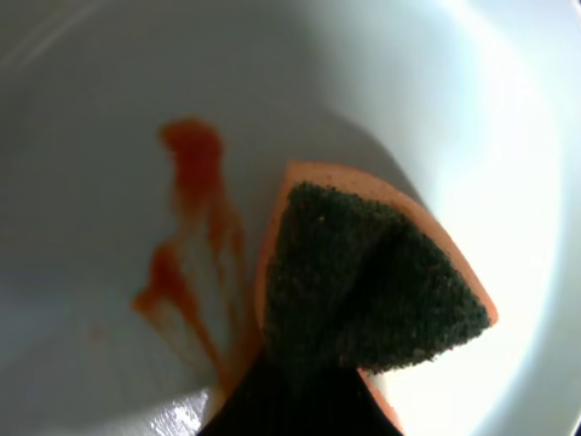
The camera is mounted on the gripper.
How far back from the lens is pixel <492, 316>, in centimeters? Round it. Reply in plain English. Answer: About 12 centimeters from the camera.
How far is pixel <495, 120> from pixel <447, 400>, in centimeters? Round it. Reply in plain English. Answer: I'd say 8 centimeters.
Give the pixel coordinates of the orange sponge. Answer: <369, 291>
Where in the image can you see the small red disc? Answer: I can't tell, because I don't see any small red disc.
